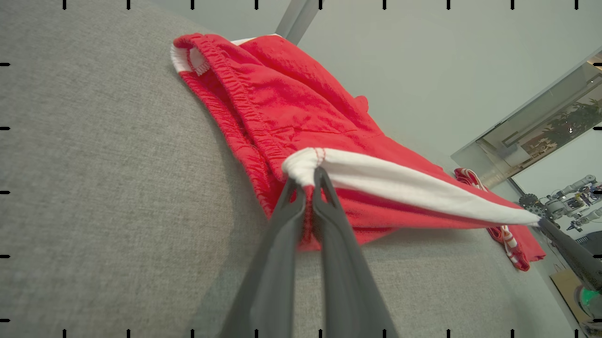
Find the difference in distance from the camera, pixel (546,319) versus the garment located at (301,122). 11.6 centimeters
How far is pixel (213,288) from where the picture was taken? 10.5 centimeters
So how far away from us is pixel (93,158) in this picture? 10.9 centimeters
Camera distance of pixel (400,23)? 62.6 centimeters
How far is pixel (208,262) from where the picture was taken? 11.1 centimeters
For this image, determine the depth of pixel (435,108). 88.0 centimeters
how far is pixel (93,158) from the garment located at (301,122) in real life 13.7 centimeters
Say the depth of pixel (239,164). 15.9 centimeters
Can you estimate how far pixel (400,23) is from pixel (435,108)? 39.4 centimeters
